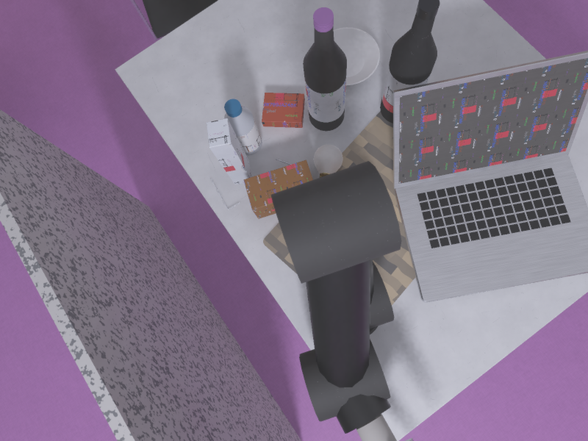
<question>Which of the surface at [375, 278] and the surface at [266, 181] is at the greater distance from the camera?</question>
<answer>surface at [266, 181]</answer>
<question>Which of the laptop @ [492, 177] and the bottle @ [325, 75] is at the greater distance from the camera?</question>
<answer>laptop</answer>
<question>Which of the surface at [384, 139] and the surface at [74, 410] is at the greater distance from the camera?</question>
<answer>surface at [74, 410]</answer>
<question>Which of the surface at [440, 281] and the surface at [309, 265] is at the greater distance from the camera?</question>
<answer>surface at [440, 281]</answer>
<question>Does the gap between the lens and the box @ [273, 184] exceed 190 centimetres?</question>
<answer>No.</answer>
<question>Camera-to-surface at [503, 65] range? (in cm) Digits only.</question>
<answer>90.6</answer>
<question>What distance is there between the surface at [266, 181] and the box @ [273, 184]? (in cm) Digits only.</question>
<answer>1.6</answer>
